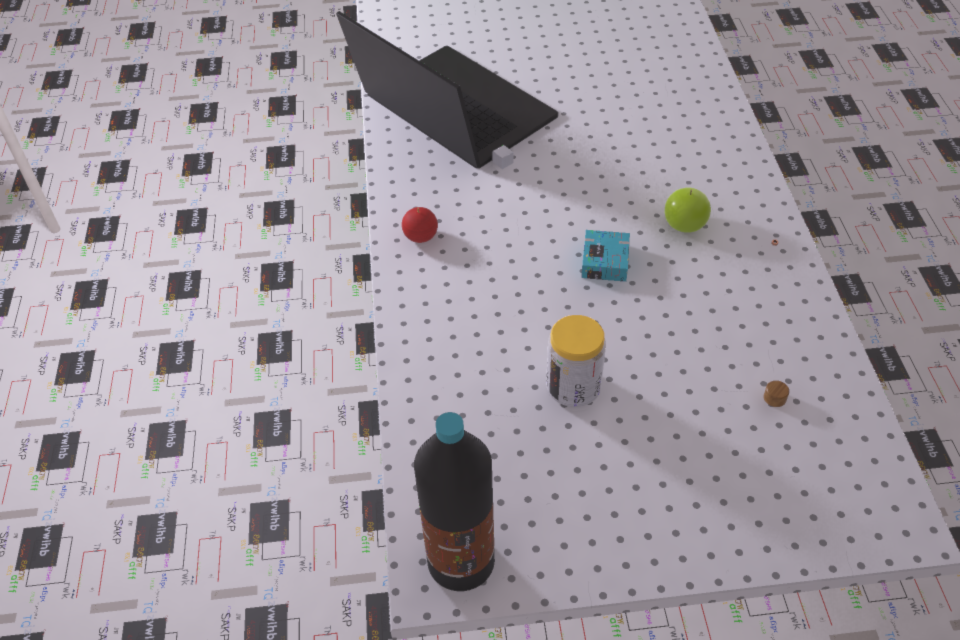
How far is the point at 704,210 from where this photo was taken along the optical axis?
161.7 centimetres

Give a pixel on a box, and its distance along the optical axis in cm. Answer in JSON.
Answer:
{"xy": [605, 255], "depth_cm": 159.1}

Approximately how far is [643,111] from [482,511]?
1017 mm

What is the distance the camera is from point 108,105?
3.142 m

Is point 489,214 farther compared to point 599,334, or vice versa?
point 489,214

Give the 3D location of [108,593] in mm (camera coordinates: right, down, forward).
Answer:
(-775, 571, 2059)

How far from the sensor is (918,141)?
2.931 meters

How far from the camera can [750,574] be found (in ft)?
4.135

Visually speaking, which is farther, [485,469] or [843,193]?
[843,193]

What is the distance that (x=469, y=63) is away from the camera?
1.971 metres

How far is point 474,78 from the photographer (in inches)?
76.32

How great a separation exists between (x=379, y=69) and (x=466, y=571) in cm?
97.3

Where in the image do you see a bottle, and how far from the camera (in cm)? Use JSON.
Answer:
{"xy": [456, 505], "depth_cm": 109.1}

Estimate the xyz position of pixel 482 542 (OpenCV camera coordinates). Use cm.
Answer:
(0.3, 26.6, 118.1)

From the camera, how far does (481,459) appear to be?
1.086 m

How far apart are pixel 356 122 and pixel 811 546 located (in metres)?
2.149

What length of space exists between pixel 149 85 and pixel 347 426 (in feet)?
5.076

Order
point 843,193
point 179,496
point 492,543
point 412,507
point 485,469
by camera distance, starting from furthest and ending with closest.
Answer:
1. point 843,193
2. point 179,496
3. point 412,507
4. point 492,543
5. point 485,469

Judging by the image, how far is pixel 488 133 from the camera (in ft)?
5.990
